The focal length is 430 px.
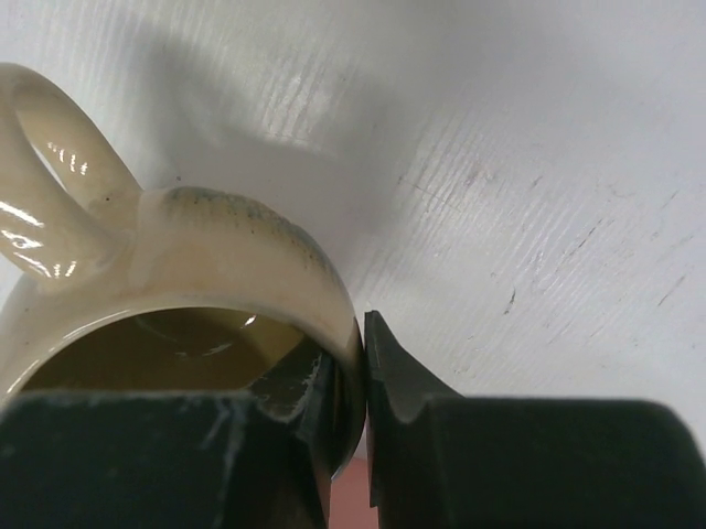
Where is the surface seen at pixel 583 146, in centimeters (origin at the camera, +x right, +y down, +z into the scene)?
(8.7, -4.6, 16.1)

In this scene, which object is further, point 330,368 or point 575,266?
point 575,266

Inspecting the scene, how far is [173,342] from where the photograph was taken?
0.159 m

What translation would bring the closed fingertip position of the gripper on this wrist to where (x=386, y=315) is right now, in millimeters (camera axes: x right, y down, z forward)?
(16, 4, 46)

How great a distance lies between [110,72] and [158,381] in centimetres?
11.3

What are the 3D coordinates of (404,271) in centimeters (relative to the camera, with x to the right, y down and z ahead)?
(2.1, 0.2, 18.6)

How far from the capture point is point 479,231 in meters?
0.177

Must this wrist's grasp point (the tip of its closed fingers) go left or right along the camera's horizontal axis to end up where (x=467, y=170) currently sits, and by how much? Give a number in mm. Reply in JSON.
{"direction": "right", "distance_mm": 45}

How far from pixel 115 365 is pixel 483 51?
0.163 m

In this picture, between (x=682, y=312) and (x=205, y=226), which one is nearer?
(x=205, y=226)

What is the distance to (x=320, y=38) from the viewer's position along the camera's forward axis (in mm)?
149

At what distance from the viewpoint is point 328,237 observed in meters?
0.180

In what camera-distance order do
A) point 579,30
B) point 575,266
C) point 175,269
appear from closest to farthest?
1. point 175,269
2. point 579,30
3. point 575,266

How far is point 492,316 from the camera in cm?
19.4

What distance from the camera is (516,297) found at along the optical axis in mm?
190

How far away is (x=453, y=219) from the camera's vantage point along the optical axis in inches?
6.90

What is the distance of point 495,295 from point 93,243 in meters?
0.155

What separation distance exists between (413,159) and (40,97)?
11.7cm

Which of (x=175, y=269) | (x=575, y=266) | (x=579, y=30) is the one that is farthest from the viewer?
(x=575, y=266)

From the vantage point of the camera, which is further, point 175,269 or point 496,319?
point 496,319

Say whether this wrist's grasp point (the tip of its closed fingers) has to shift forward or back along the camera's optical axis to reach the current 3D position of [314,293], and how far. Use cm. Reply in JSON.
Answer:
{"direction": "back", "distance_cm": 4.1}

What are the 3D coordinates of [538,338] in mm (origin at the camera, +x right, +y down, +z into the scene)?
(86, 33, 198)

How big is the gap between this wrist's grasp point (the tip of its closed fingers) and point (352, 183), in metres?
0.055

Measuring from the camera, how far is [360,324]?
0.646 feet

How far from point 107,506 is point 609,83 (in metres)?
0.183

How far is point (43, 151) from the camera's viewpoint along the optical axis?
9.3 centimetres

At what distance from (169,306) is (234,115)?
9.8cm
